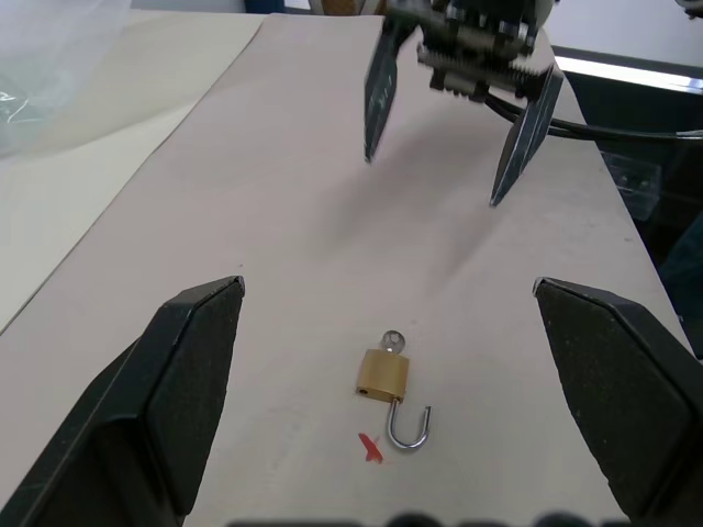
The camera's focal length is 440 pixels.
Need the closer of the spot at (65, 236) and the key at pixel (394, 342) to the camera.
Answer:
The key at pixel (394, 342).
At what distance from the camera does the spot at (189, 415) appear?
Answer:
~7 centimetres.
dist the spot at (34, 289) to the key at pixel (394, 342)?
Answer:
~22 centimetres.
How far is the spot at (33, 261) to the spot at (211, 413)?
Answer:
~27 centimetres.
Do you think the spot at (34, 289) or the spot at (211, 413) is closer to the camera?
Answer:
The spot at (211, 413).
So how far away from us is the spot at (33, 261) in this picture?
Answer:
~28 centimetres.
